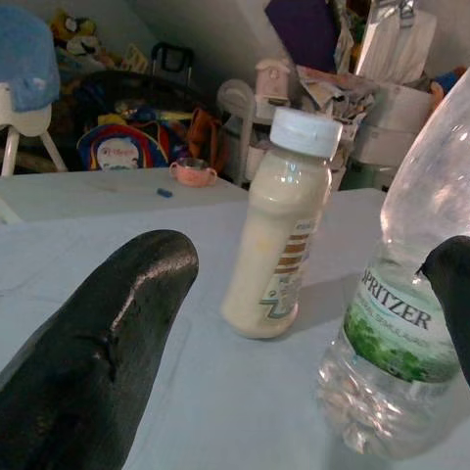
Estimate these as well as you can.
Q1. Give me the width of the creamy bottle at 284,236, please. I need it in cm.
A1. I'd say 3.9 centimetres.

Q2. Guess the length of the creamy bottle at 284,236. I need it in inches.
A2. Best guess, 5.3 inches.

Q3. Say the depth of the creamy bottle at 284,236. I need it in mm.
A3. 218 millimetres or so.

